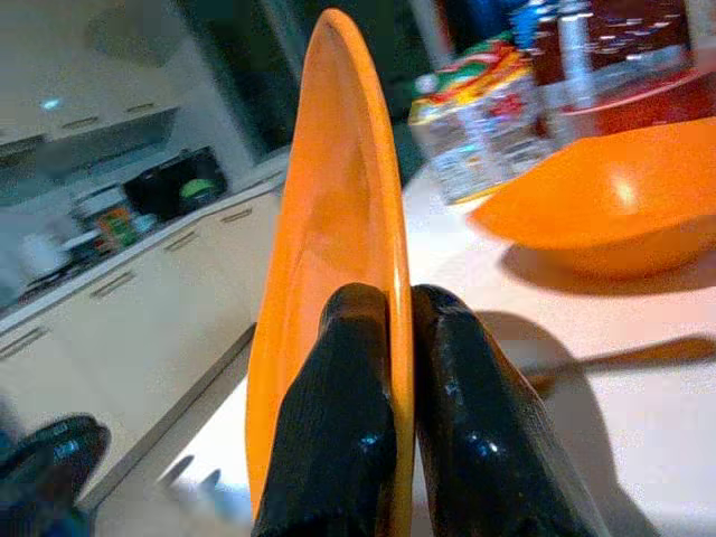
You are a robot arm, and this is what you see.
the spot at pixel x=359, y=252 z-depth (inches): 6.2
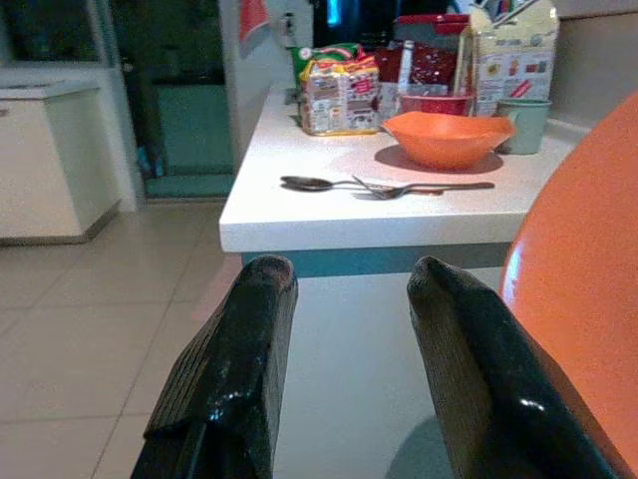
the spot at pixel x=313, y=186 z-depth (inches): 19.0
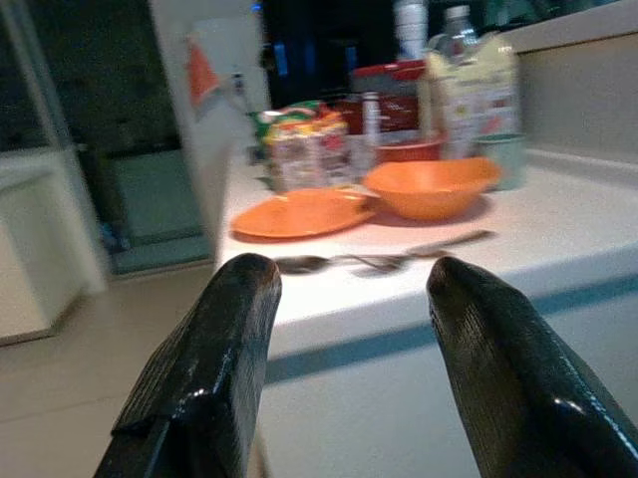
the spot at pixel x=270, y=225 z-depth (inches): 24.0
